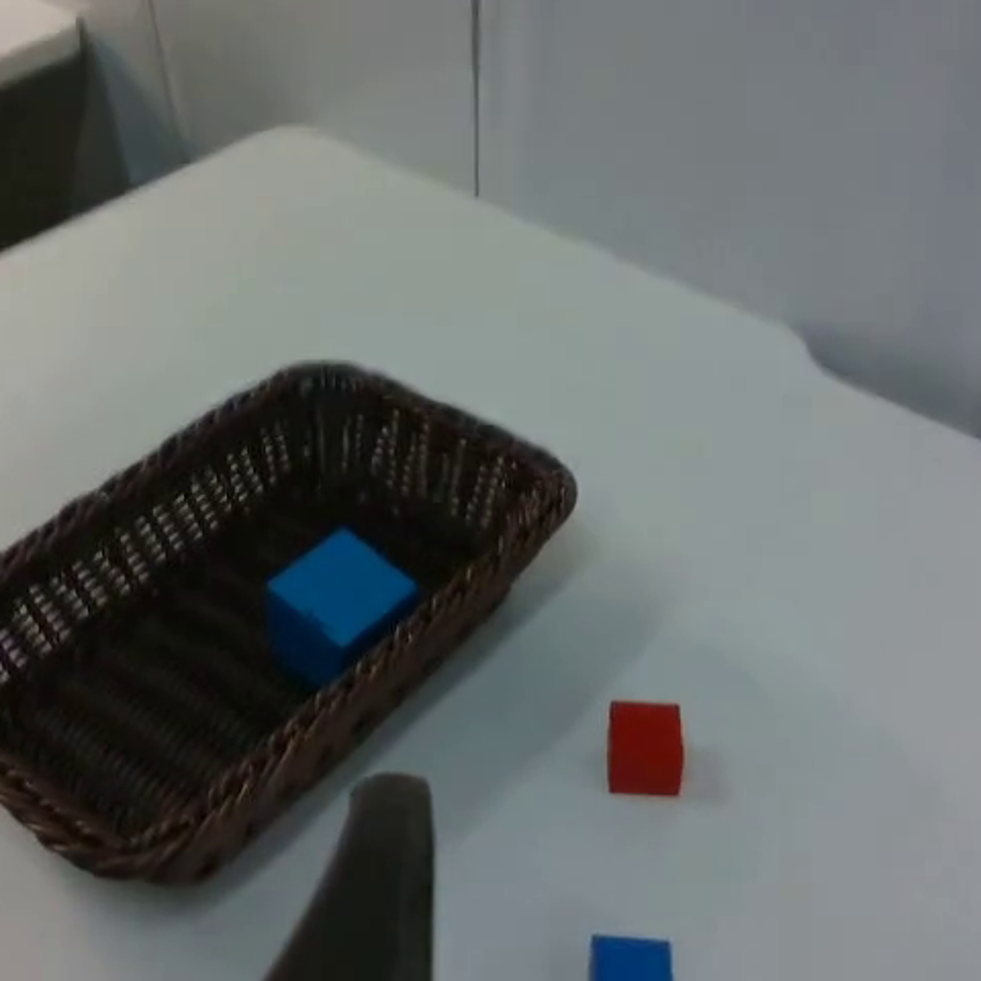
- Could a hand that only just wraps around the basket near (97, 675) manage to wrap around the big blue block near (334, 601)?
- Yes
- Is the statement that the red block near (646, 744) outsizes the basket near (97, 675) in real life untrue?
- Yes
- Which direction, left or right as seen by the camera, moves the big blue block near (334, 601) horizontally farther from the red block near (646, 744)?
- Left
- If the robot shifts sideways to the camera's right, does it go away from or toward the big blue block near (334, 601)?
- Away from
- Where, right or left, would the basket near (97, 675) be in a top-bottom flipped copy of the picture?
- Left
